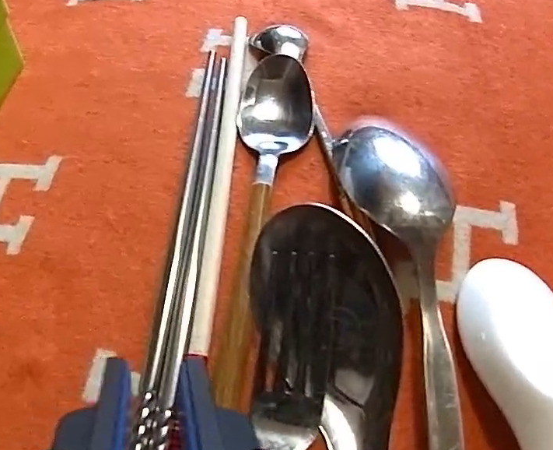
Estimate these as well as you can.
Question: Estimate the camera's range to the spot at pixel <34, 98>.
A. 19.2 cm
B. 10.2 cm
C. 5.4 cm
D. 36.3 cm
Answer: A

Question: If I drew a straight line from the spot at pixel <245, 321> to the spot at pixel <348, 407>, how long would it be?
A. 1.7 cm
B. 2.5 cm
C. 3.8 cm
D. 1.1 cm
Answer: C

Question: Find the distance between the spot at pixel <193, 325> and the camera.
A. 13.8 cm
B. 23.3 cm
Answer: A

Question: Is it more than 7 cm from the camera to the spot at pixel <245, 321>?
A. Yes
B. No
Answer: A

